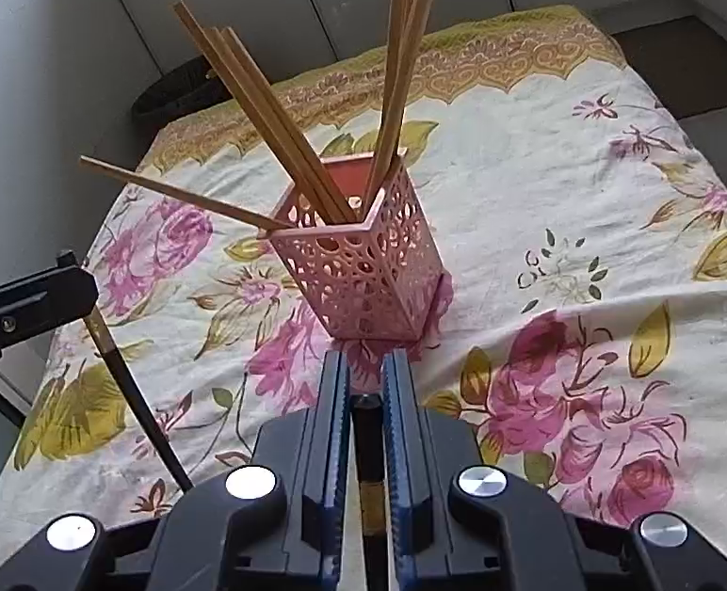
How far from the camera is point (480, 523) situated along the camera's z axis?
2.90 inches

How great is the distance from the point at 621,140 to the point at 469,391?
251 mm

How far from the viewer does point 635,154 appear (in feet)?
1.368

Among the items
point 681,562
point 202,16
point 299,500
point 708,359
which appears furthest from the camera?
point 202,16

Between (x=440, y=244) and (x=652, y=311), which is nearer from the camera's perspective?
(x=652, y=311)

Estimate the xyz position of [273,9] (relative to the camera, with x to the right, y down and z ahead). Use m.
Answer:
(-0.195, -0.606, 1.125)

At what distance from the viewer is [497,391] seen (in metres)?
0.327

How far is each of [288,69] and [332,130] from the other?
714mm

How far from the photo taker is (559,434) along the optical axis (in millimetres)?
292

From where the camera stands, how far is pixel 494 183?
0.460 meters

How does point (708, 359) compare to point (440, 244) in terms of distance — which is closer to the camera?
point (708, 359)

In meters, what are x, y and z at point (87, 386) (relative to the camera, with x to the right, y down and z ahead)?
(-0.237, 0.083, 0.458)

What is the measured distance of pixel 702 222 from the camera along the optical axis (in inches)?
13.51

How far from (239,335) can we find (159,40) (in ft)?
3.342

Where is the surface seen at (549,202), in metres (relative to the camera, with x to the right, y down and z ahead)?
(0.141, -0.068, 0.421)

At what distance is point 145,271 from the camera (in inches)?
22.01

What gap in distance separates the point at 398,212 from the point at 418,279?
0.168 feet

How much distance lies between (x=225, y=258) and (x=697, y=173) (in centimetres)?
41.0

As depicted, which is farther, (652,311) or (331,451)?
(652,311)

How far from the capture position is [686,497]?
237 millimetres

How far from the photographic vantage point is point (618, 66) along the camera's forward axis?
0.507 metres

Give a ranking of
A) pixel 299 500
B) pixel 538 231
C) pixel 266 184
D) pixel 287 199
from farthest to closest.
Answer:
pixel 266 184
pixel 538 231
pixel 287 199
pixel 299 500

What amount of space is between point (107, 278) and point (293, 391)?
0.302 meters
